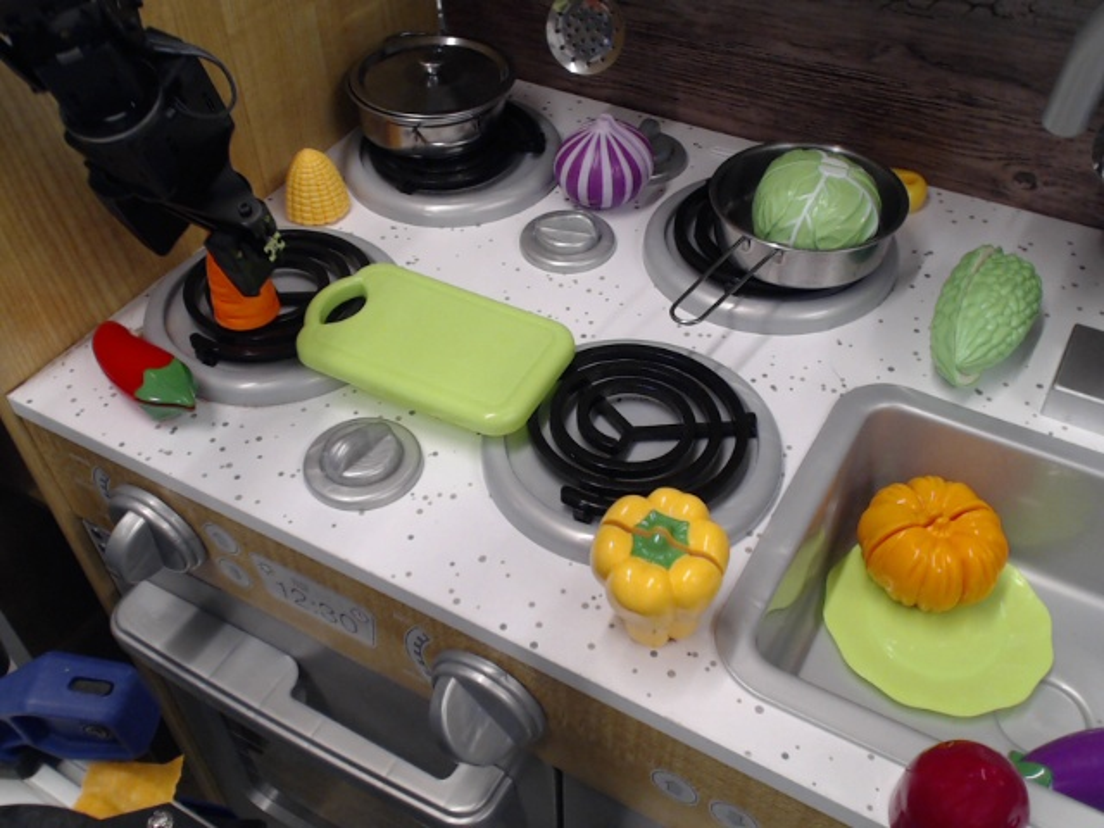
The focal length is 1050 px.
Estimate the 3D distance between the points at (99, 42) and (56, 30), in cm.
1.8
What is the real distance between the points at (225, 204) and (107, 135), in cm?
5.3
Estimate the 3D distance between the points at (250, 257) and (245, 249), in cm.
0.7
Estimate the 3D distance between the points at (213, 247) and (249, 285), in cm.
2.9
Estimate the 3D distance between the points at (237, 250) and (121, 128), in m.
0.069
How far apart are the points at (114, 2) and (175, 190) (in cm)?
9.1
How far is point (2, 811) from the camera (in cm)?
26.0
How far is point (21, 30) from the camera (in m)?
0.381
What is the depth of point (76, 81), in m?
0.375
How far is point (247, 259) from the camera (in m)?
0.452
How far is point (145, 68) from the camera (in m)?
0.403
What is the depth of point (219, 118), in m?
0.437
